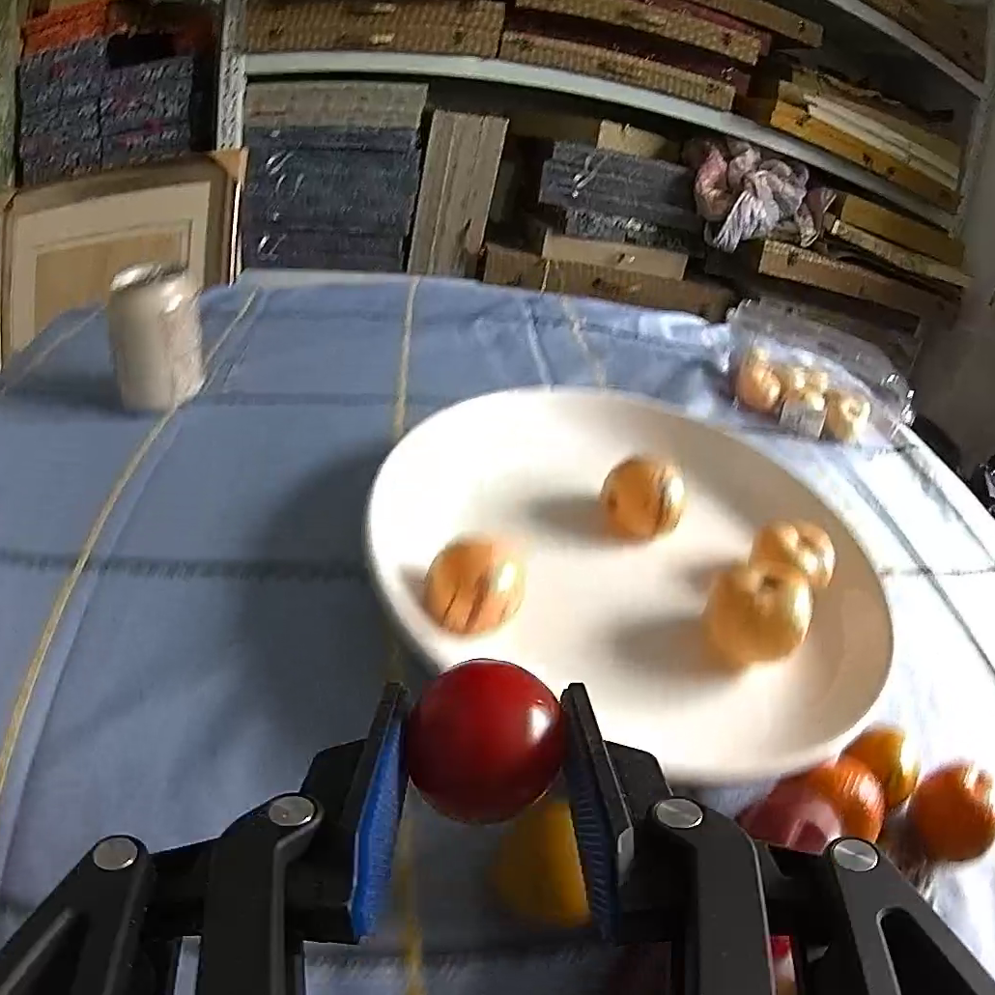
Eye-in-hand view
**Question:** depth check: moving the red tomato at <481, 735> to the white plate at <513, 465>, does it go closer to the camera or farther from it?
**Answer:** farther

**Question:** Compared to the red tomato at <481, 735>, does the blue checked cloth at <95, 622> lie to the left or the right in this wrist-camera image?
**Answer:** left

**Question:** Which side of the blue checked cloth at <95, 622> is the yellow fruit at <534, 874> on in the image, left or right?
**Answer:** right

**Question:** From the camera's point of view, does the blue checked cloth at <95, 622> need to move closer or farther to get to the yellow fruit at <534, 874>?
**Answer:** closer

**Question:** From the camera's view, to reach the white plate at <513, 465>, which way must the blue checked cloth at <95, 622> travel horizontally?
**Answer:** right

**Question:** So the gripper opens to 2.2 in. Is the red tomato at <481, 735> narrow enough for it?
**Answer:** yes

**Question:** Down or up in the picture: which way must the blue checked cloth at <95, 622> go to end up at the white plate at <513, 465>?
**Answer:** up

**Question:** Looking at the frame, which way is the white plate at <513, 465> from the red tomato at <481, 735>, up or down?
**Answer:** up

